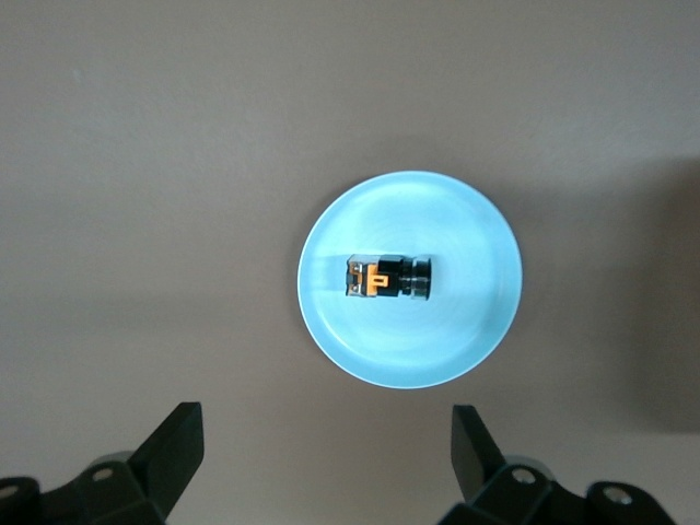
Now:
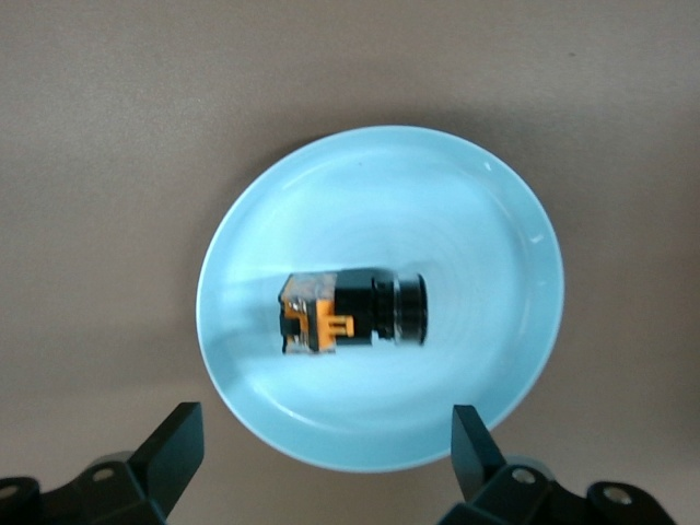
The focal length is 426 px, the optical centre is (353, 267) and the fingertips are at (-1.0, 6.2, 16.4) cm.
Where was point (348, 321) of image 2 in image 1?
[384, 278]
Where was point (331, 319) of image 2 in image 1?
[375, 277]
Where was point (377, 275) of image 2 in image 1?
[404, 257]
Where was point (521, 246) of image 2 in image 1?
[496, 249]
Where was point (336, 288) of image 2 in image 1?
[379, 260]
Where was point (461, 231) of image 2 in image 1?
[459, 237]
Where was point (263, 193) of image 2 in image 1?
[342, 205]
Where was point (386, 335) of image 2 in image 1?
[406, 292]
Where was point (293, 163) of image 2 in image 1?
[361, 189]
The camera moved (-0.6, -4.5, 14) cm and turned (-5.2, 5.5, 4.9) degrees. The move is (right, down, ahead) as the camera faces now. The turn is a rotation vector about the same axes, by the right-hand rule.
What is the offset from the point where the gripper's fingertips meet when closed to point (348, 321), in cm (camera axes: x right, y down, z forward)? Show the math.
Same point in image 1: (384, 278)
Lens distortion: small
With the camera's turn undone = (384, 278) rotated by (5.2, -5.5, -4.9) degrees = (342, 238)
Shift in y = 238 − 321 = -83 px
Pixels from centre = 238 − 267 = -29 px
Depth = (focal length × move down − pixels from centre × move ahead) / shift = (426 × (-4.5) − (-29) × 14) / (-83) = (-1917 − (-406)) / (-83) = -1511 / (-83) = 18.2 cm
Right of the camera = (x − centre x) × depth / focal length = (348 − 353) × 18.2 / 426 = -0.2 cm
Down from the camera = (y − centre y) × depth / focal length = (321 − 267) × 18.2 / 426 = 2.3 cm
Offset = (right, down, depth) − fingertips = (-0.2, 2.3, 18.2) − (-1.0, 6.2, 16.4) = (0.8, -3.9, 1.8) cm
Between the fingers? no
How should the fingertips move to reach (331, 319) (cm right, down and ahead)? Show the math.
Same point in image 1: (375, 277)
Lens distortion: small
With the camera's turn undone = (375, 277) rotated by (5.2, -5.5, -4.9) degrees = (333, 238)
Shift in y = 238 − 319 = -81 px
Pixels from centre = 238 − 267 = -29 px
Depth = (focal length × move down − pixels from centre × move ahead) / shift = (426 × (-4.5) − (-29) × 14) / (-81) = (-1917 − (-406)) / (-81) = -1511 / (-81) = 18.7 cm
Right of the camera = (x − centre x) × depth / focal length = (331 − 353) × 18.7 / 426 = -1.0 cm
Down from the camera = (y − centre y) × depth / focal length = (319 − 267) × 18.7 / 426 = 2.3 cm
Offset = (right, down, depth) − fingertips = (-1.0, 2.3, 18.7) − (-1.0, 6.2, 16.4) = (0.0, -3.9, 2.3) cm
Between the fingers? no
